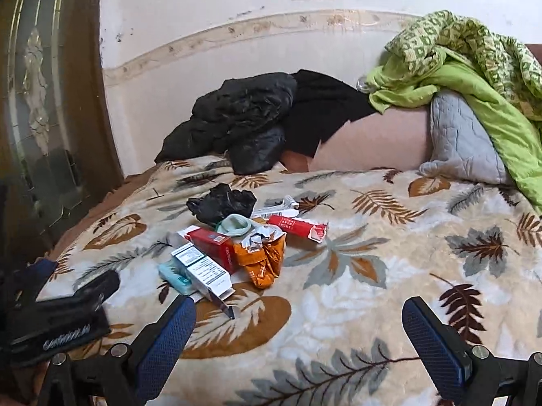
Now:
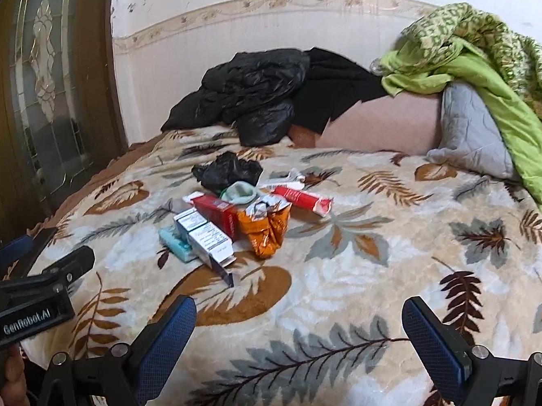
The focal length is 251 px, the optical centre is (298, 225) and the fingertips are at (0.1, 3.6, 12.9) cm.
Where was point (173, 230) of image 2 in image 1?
[171, 265]
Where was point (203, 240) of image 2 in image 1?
[201, 275]
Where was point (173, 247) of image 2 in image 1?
[173, 281]
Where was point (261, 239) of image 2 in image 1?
[258, 270]
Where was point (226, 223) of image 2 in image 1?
[223, 255]
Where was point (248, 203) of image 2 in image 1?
[243, 235]
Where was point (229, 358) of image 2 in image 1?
[234, 389]
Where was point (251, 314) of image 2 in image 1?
[253, 345]
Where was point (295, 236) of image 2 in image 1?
[292, 265]
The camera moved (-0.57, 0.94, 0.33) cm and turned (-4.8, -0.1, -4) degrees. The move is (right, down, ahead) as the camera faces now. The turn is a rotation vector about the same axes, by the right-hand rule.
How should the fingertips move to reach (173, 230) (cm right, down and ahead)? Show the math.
Match in image 1: (171, 265)
Lens distortion: too large to triangulate
Depth ≈ 32.4 cm
Right of the camera ≈ -17.8 cm
Down from the camera ≈ 0.8 cm
Offset = (right, down, depth) - fingertips = (-17.8, 0.8, 32.4) - (0.1, 3.6, 12.9) = (-17.9, -2.8, 19.5) cm
Is that point where the fingertips would close? no
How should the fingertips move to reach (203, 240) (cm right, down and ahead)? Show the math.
Match in image 1: (201, 275)
Lens distortion: small
With the camera's turn undone = (201, 275) rotated by (4.8, 0.1, 4) degrees = (200, 247)
Shift in y = 247 - 240 = 7 px, too small to triangulate
Depth ≈ 26.9 cm
Right of the camera ≈ -10.8 cm
Down from the camera ≈ 1.7 cm
Offset = (right, down, depth) - fingertips = (-10.8, 1.7, 26.9) - (0.1, 3.6, 12.9) = (-10.9, -1.9, 14.0) cm
Is that point where the fingertips would close? no
